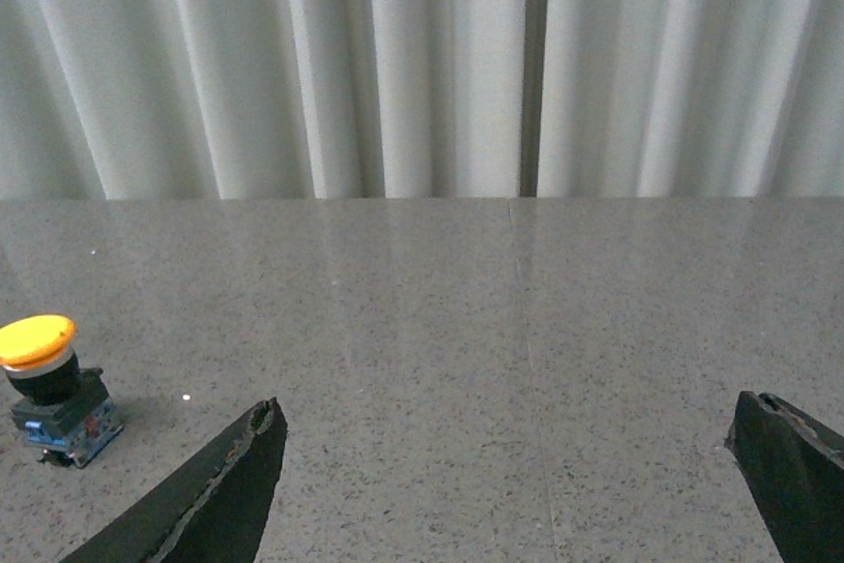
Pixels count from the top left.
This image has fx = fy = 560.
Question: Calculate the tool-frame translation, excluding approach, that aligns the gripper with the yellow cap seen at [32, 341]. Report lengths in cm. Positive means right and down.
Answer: (-20.3, 8.1)

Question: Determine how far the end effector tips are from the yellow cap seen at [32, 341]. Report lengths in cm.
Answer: 25.7

